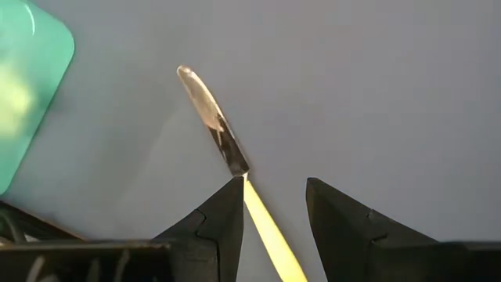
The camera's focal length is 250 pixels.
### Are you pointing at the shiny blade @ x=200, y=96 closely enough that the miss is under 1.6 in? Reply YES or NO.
NO.

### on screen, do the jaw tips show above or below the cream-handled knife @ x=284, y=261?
Above.

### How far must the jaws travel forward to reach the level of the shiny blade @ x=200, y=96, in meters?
Around 0.117 m.

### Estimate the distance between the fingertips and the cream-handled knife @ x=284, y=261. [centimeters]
Around 15.4 cm.

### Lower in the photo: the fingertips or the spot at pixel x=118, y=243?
The spot at pixel x=118, y=243.

